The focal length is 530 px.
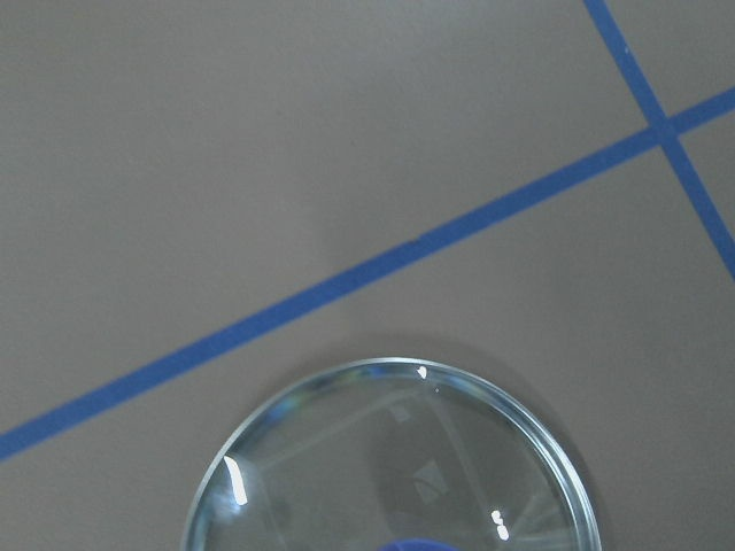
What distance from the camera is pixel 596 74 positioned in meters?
0.259

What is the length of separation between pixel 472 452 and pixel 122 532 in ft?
0.495

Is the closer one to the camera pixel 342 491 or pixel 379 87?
pixel 342 491

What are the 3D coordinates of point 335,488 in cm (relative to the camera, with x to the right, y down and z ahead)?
(-1.3, 9.0, 22.8)

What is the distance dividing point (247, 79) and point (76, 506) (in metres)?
0.199

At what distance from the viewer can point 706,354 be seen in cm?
24.7

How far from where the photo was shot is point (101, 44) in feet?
0.793

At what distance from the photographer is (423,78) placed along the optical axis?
25.2 centimetres

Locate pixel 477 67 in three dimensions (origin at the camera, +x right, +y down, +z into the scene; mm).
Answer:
(52, -101, 254)

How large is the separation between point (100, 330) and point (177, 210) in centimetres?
6.1

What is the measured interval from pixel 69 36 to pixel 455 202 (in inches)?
7.53

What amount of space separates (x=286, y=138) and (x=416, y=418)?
13.9 centimetres

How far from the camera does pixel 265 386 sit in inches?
9.08

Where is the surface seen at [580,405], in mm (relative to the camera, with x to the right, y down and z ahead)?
(96, 58, 240)

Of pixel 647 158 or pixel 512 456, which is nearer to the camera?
pixel 512 456

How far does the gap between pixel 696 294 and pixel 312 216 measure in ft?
0.601

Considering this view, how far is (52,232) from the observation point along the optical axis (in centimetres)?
23.1

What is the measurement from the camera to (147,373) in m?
0.227

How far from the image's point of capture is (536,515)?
23.1 centimetres

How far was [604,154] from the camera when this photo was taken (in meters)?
0.254
